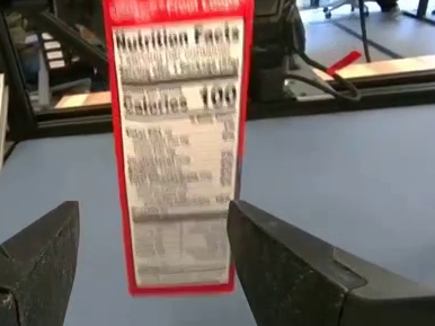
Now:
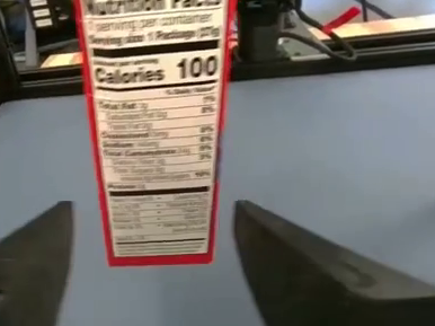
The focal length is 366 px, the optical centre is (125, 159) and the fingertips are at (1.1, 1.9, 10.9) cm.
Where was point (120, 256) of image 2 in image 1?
[142, 285]
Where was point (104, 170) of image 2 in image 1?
[128, 196]
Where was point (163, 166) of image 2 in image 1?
[186, 191]
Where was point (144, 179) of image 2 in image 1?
[167, 204]
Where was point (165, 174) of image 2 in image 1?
[187, 198]
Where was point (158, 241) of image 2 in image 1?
[180, 269]
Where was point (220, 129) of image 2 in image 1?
[239, 154]
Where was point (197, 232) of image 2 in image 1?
[218, 261]
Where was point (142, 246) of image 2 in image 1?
[164, 274]
